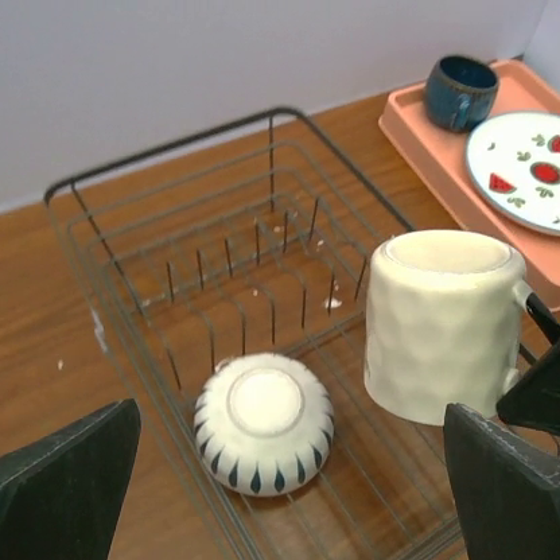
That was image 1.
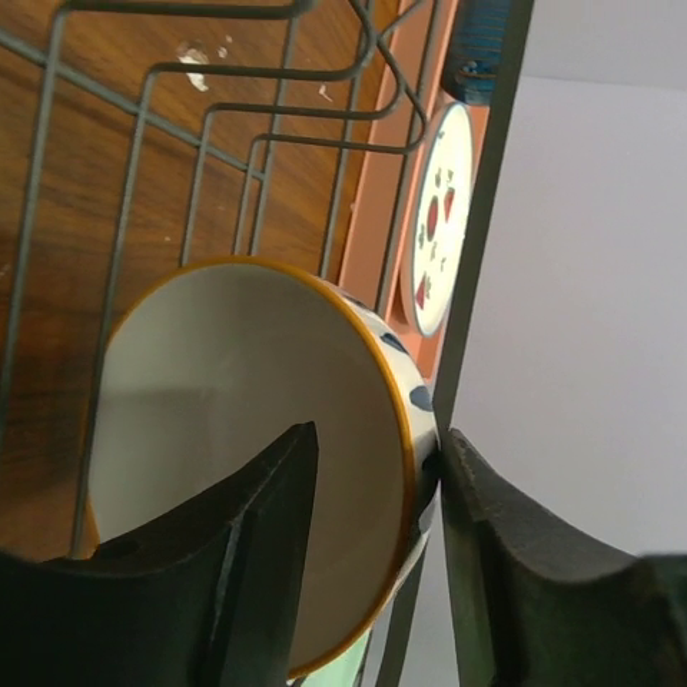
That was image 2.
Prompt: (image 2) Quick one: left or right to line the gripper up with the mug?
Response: Left

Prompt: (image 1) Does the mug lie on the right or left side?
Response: Right

